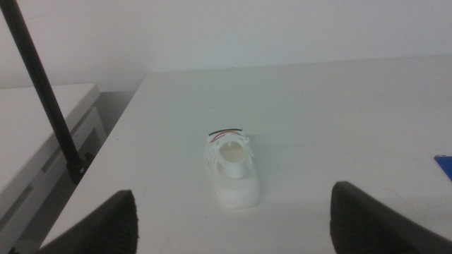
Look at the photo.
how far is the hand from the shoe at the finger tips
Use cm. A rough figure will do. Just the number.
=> 20
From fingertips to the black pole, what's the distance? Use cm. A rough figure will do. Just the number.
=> 40
